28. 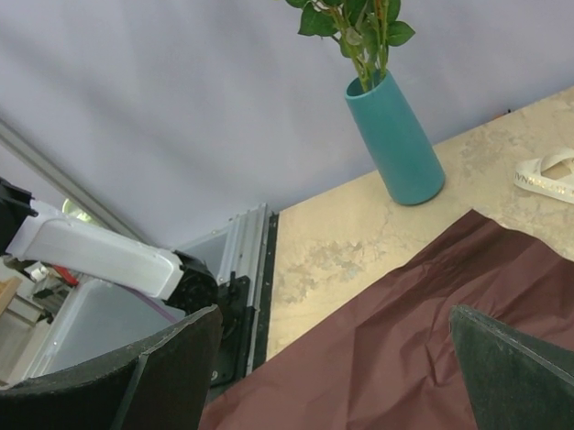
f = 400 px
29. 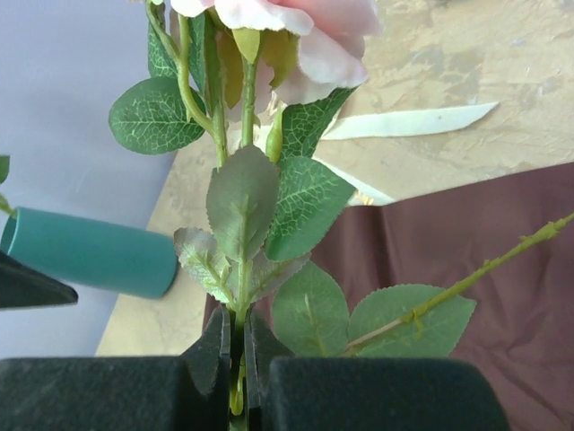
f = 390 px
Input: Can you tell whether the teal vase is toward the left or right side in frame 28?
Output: Right.
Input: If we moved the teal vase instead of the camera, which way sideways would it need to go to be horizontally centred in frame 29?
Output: Right.
